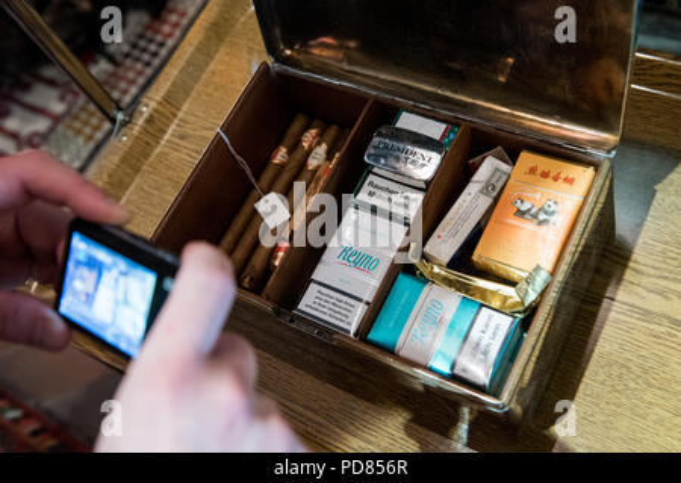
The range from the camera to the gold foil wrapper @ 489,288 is 23.8 inches.
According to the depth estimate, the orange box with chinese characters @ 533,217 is 24.0 inches from the camera.
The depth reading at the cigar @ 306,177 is 27.1 inches.
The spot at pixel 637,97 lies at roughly 26.6 inches from the camera.
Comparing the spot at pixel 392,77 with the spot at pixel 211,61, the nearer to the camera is the spot at pixel 392,77.
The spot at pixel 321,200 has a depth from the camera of 25.5 inches.
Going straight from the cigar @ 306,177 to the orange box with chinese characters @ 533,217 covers 7.0 inches.
